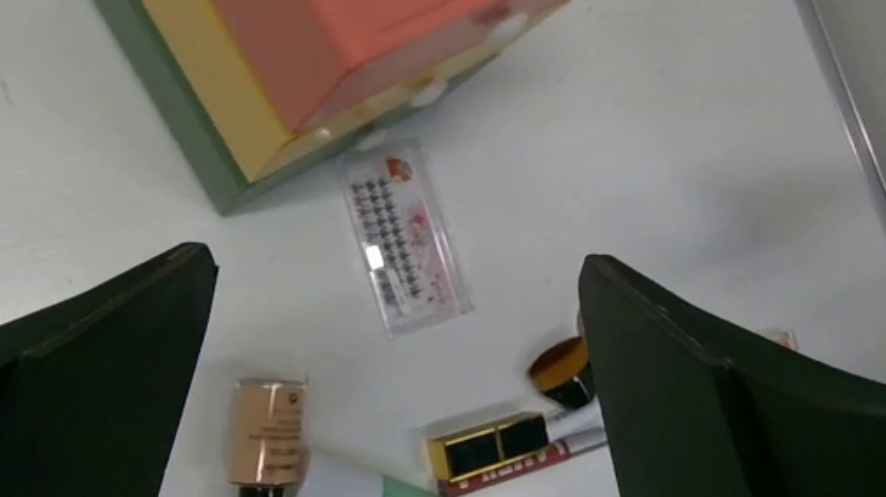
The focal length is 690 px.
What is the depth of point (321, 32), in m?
0.210
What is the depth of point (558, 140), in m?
0.522
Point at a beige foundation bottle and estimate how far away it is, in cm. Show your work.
Location: (267, 440)
Edge pixels: (228, 473), (299, 479)
Size in pixels = √((299 - 228)² + (479 - 473)²) = 71 px
True size ≈ 3.6 cm
Depth = focal length × true size / size in pixels = 690 × 3.6 / 71 = 35.0 cm
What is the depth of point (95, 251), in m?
0.362
